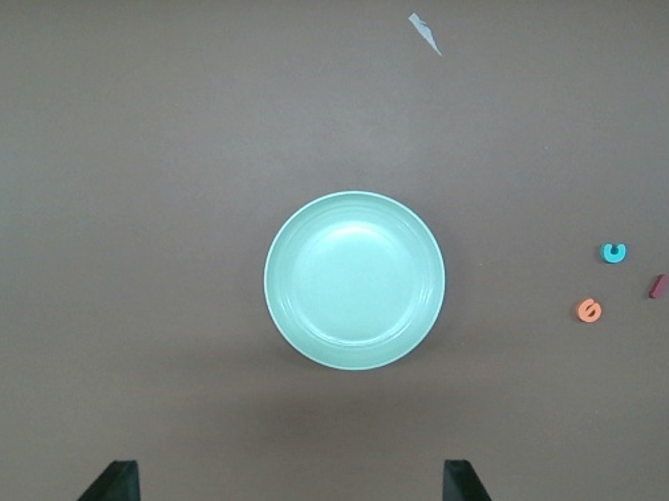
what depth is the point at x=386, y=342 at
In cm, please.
57.4
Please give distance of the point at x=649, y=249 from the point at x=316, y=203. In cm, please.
38.0
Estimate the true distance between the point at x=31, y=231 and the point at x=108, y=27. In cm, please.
24.6
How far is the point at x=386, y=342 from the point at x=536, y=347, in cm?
17.5
